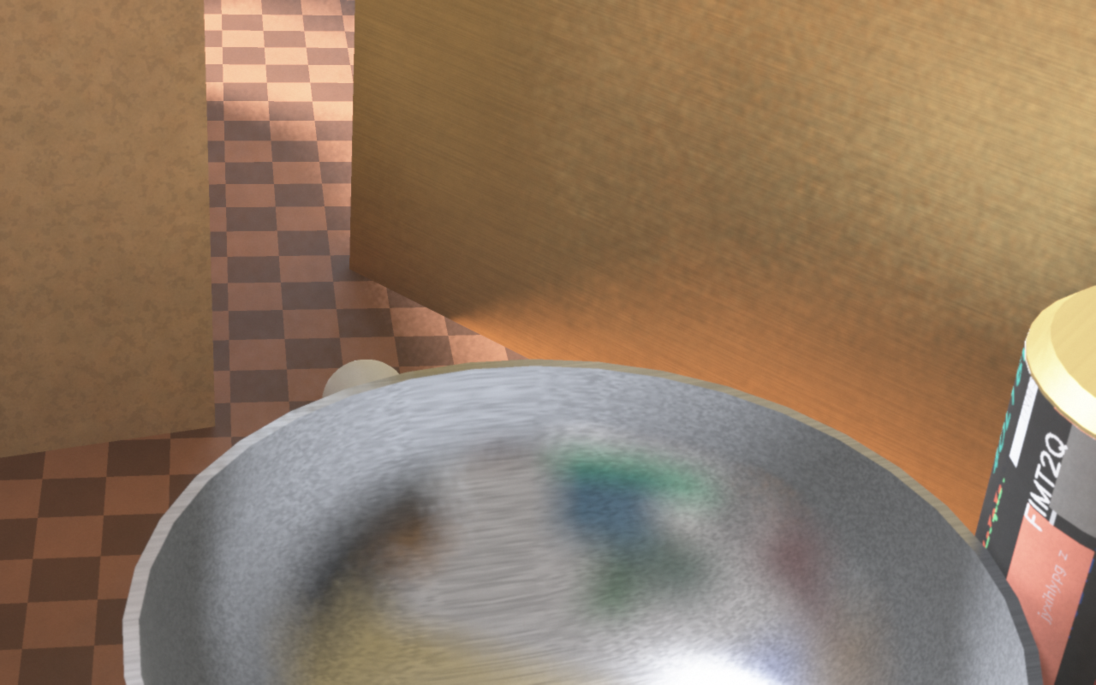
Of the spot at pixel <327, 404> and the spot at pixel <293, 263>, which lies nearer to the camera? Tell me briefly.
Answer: Looks like the spot at pixel <327, 404>.
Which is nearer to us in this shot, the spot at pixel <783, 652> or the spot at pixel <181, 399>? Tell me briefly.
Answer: The spot at pixel <783, 652> is nearer the lens.
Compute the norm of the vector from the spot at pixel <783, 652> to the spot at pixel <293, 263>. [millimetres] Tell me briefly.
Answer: Around 235 millimeters, point to point.
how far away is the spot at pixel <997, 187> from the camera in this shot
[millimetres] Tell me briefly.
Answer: Roughly 426 millimeters.
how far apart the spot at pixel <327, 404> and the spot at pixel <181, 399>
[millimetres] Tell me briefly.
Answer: It comes to 101 millimeters.
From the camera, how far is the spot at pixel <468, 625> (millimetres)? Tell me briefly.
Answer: Somewhere near 429 millimeters.
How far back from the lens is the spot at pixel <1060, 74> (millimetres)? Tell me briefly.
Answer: It's roughly 405 millimeters from the lens.
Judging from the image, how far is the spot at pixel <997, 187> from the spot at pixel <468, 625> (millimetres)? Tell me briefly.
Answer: That's roughly 161 millimeters.
